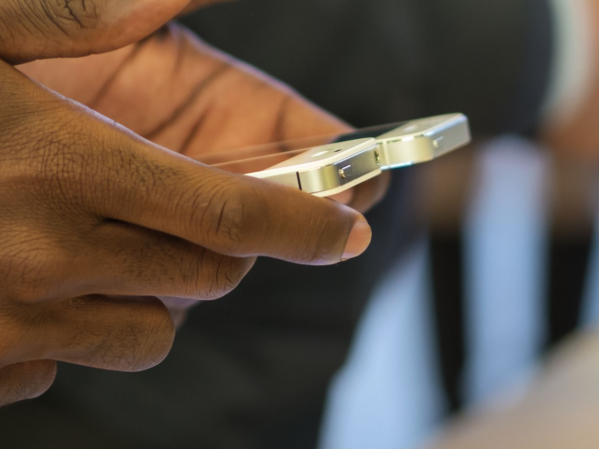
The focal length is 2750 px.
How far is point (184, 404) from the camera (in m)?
1.266
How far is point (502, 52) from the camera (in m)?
1.313
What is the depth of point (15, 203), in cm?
70.6
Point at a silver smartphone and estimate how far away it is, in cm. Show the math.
Position in the image: (369, 155)
Edges: (247, 175), (467, 128)
Apparent span = √((467 - 247)² + (175 - 128)²) = 225 px
True span ≈ 6.1 cm
Depth = focal length × true span / apparent span = 2750 × 6.1 / 225 = 74.6 cm
